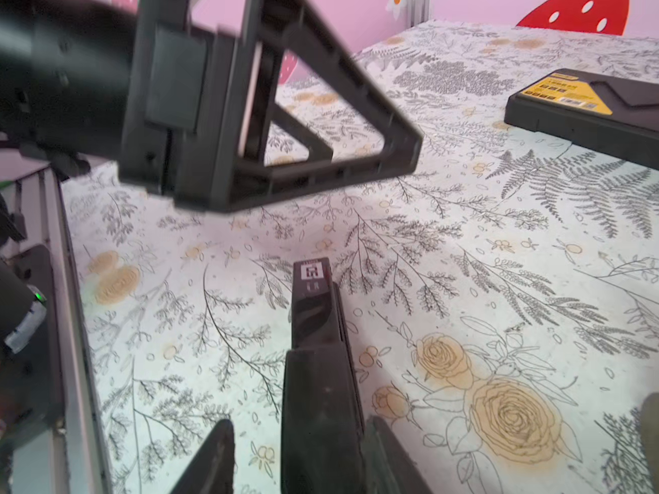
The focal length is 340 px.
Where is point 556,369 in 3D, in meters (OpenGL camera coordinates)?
(0.117, -0.060, -0.190)

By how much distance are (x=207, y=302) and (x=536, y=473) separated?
21.1 cm

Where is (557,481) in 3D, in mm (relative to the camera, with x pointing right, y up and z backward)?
(97, -94, -156)

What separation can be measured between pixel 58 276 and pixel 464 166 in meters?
0.386

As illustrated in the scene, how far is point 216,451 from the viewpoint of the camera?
0.250ft

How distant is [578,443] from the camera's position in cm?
16.6

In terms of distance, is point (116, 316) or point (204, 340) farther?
point (116, 316)

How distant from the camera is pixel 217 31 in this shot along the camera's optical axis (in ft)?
0.281

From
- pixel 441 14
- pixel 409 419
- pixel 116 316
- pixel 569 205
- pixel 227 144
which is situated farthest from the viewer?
pixel 441 14

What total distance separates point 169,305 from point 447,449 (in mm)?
204

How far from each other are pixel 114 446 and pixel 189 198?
0.173 meters

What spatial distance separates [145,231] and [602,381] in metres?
0.357

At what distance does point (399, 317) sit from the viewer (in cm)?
22.2

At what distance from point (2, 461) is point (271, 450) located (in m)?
0.160

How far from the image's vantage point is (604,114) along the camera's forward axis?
0.309 metres

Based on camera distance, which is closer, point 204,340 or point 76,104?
point 76,104

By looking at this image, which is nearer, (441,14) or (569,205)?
(569,205)

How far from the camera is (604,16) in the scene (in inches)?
20.75

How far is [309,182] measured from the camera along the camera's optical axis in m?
0.110

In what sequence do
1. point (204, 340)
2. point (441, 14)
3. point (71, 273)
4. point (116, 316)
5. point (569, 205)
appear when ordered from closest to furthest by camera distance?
1. point (204, 340)
2. point (116, 316)
3. point (569, 205)
4. point (71, 273)
5. point (441, 14)

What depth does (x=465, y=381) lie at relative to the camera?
0.624 ft

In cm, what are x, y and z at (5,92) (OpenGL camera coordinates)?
(-10.9, 4.9, -10.4)

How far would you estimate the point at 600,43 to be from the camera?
486mm
